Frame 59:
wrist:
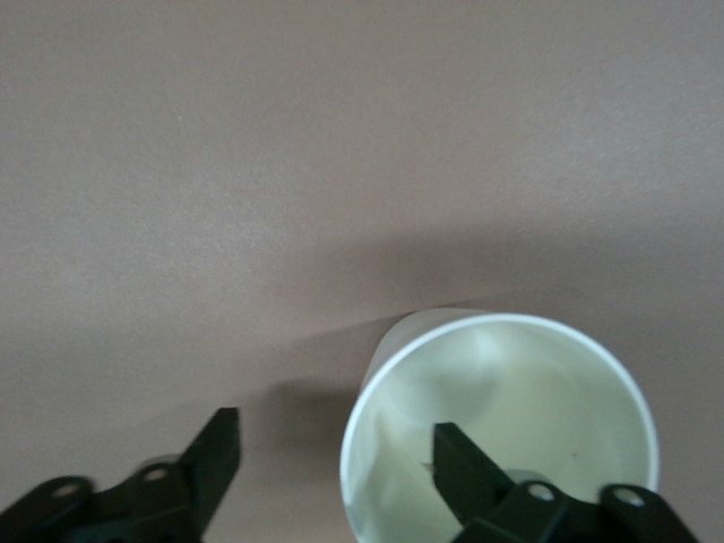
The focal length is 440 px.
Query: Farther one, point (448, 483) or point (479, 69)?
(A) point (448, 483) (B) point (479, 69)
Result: (B)
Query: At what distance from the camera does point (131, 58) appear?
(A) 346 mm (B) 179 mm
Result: (B)
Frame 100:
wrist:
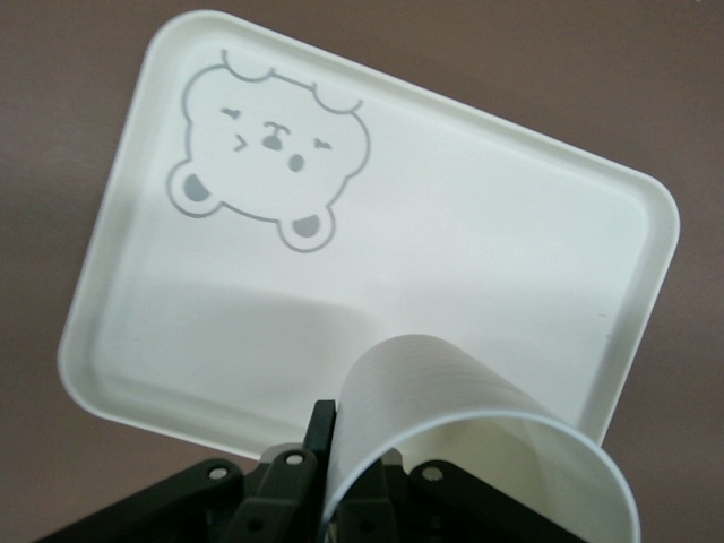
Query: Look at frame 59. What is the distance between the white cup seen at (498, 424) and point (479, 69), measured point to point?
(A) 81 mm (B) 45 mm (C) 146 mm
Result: (C)
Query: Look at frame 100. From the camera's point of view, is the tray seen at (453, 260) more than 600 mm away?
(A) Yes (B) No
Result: (B)
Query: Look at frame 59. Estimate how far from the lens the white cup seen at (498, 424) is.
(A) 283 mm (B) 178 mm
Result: (B)
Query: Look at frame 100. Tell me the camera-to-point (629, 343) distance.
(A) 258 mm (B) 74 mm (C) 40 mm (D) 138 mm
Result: (A)
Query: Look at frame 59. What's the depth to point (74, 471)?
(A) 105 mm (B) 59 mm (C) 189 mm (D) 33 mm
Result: (C)
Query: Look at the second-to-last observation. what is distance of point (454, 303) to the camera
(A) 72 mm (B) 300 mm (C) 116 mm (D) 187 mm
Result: (D)
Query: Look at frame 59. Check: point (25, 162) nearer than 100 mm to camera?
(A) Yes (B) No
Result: (B)
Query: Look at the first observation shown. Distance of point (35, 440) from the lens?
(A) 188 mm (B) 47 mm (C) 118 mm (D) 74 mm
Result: (A)
